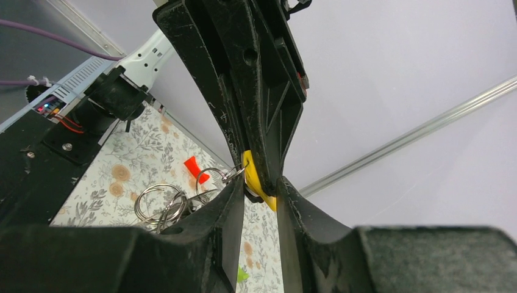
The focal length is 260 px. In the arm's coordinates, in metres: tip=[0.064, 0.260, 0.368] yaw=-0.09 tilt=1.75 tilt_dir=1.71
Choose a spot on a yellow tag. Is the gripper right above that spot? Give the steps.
Yellow tag: pixel (250, 171)
Spot straight below the gripper: (259, 181)
Offset right in the image ≈ -0.007 m
Offset up in the image ≈ 0.002 m
Image right, in the arm's axes = (cos(yaw), sin(yaw)) = (cos(-0.09), sin(-0.09)) = (0.996, -0.090)
Image up, in the arm's axes = (-sin(yaw), cos(yaw)) = (0.090, 0.996)
Move = offset right × image right + offset up × image up = -0.007 × (0.996, -0.090) + 0.002 × (0.090, 0.996) = (-0.007, 0.003) m
New position = tip + move = (0.064, 0.260) + (-0.007, 0.003) = (0.057, 0.263) m
Length of the move = √((-0.007)² + 0.003²) = 0.008 m
Lined up (within 0.02 m)? 0.008 < 0.02, so yes
